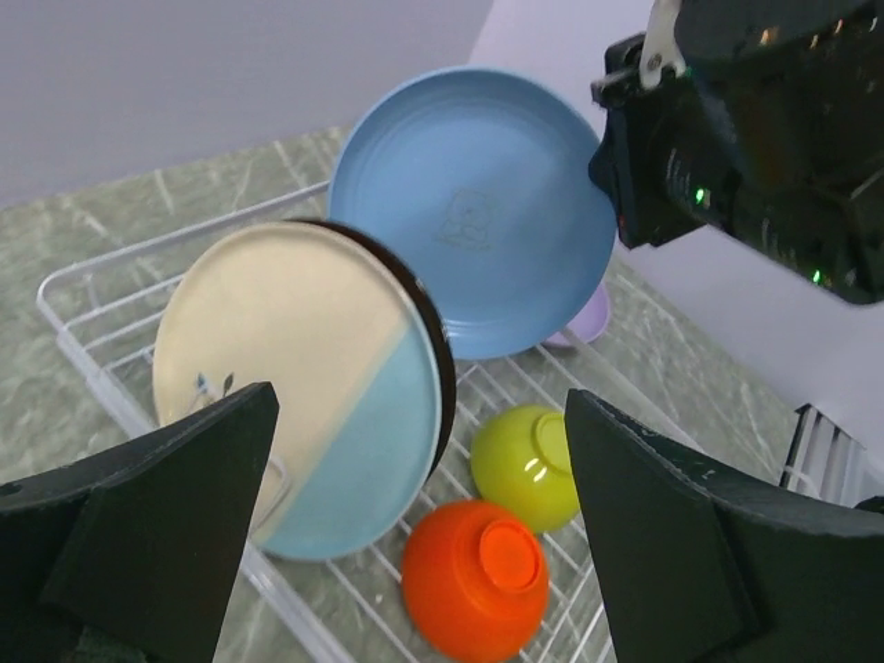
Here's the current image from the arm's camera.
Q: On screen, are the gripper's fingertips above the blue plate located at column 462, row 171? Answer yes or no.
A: no
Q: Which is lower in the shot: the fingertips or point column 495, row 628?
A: point column 495, row 628
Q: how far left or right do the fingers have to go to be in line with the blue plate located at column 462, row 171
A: 18 millimeters to the right
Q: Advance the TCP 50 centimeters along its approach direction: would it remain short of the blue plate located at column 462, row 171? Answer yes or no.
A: no
